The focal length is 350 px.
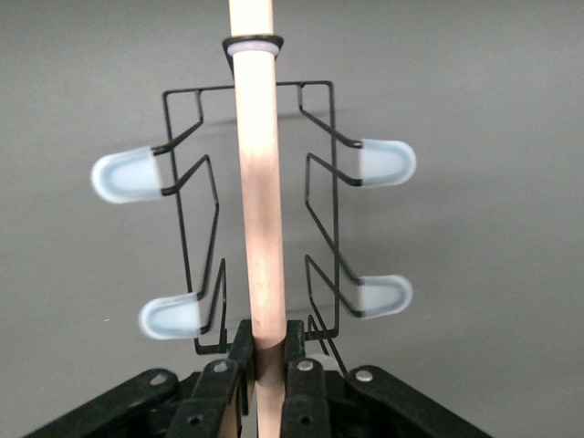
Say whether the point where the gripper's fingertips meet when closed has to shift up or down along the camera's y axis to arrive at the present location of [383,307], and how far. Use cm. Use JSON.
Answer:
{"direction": "up", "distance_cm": 2.5}

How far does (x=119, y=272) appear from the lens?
408 millimetres

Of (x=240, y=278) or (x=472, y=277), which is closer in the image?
(x=240, y=278)

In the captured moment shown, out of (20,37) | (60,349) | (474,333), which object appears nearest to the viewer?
(20,37)

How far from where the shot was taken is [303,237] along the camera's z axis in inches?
16.53

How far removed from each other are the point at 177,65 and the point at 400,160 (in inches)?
12.23

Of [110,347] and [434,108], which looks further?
[110,347]

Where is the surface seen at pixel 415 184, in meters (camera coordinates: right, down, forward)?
(0.143, -0.045, 0.418)

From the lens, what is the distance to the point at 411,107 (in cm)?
39.8

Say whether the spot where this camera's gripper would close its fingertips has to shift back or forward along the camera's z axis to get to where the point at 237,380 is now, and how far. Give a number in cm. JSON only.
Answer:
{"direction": "back", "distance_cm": 5.1}

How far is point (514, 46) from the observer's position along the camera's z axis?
39.4cm

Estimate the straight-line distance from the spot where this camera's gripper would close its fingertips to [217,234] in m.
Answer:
0.262

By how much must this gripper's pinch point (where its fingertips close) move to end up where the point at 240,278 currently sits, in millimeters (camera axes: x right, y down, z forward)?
(-55, 5, 259)

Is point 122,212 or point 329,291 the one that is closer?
point 122,212

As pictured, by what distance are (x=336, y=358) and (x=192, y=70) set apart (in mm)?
363

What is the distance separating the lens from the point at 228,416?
0.324ft

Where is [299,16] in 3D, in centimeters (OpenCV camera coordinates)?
(0.5, -21.6, 36.7)

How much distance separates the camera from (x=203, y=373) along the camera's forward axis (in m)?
0.116

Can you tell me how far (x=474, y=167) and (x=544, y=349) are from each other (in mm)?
284

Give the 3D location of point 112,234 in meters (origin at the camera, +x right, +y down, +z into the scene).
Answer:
(-0.206, 0.014, 0.398)

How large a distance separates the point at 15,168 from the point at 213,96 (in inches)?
8.85

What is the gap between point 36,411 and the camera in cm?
43.6

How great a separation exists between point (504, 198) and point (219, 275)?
35.8cm

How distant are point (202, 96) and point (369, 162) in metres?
0.289

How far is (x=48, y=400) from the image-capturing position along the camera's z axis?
0.435 m

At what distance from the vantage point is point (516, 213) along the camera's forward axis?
438 mm

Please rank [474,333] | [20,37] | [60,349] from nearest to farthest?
[20,37], [60,349], [474,333]
